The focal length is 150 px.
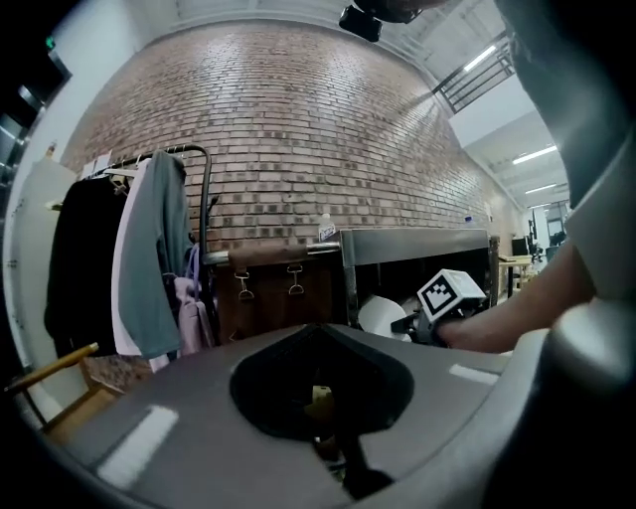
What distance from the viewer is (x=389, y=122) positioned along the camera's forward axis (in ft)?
3.375

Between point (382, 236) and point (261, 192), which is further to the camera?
point (261, 192)

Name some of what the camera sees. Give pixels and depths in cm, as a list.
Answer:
- held slipper (383, 316): 33.4 cm

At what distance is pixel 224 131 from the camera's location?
0.658 meters

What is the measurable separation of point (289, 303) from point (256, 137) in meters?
0.925

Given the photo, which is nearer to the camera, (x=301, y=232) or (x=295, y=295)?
(x=295, y=295)

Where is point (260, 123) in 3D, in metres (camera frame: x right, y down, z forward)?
(-0.351, -0.790, 0.721)

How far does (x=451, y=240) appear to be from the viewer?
374 millimetres

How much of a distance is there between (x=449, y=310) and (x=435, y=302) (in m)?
0.027

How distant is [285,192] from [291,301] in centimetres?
61.6

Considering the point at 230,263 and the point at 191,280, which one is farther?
the point at 191,280

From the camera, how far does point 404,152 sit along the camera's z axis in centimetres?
103.4

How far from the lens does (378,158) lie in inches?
36.82

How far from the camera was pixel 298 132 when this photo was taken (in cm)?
78.3

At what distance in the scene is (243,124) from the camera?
0.692 m

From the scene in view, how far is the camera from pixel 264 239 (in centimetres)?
70.1

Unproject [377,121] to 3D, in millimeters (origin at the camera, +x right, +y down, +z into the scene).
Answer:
(499, -1108, 985)

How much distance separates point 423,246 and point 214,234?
0.832 metres
